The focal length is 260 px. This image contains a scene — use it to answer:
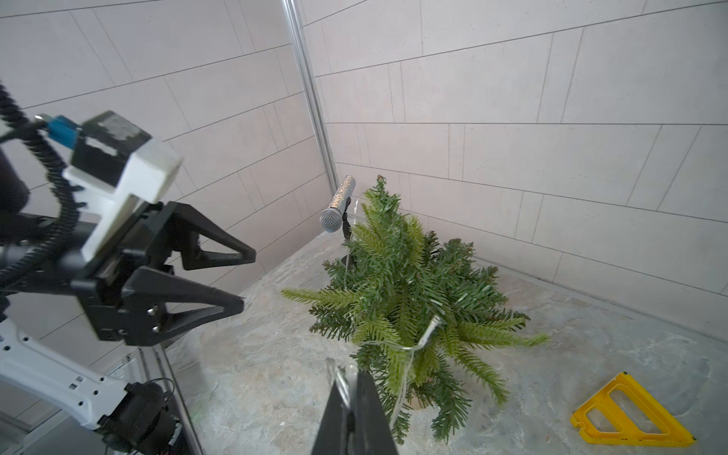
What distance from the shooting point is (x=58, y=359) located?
383mm

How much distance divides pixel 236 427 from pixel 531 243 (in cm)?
74.8

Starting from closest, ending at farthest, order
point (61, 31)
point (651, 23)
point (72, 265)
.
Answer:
point (72, 265), point (651, 23), point (61, 31)

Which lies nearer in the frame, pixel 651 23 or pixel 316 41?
pixel 651 23

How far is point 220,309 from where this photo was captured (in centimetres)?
21.6

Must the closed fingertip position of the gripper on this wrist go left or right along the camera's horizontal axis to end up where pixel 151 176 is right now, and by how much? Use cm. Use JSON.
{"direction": "left", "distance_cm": 12.7}

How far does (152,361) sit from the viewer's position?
2.244 feet

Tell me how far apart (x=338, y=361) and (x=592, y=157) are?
1.997ft

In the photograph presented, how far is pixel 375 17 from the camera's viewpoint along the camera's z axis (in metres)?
0.580

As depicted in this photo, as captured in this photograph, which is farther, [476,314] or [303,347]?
[303,347]

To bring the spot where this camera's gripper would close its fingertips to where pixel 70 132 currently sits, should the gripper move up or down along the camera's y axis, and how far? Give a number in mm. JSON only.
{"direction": "up", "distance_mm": 113}

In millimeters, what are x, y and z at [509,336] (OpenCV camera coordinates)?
(151, 86, 245)

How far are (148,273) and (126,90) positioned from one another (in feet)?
1.982

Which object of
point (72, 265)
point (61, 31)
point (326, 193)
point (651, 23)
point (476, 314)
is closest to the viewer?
point (72, 265)

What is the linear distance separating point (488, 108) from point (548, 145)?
13.1cm

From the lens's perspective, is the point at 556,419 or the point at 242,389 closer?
the point at 556,419

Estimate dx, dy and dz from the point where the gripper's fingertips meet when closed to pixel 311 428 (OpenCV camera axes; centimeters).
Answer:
(-7.9, 27.6, 38.2)

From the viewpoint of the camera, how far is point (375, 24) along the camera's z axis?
58.9 centimetres

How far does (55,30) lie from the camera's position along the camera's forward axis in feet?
1.566

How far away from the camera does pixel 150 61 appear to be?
57.3 centimetres

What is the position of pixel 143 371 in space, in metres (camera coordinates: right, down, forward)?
(-0.545, 0.316, 0.664)

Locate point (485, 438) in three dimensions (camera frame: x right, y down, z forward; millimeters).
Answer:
(211, 294, 405)

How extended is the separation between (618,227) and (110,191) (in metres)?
0.723

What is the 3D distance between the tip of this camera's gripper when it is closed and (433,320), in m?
0.181

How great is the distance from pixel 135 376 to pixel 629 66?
115.0 centimetres

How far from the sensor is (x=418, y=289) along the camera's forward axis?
0.883ft

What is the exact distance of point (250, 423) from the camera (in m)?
0.509
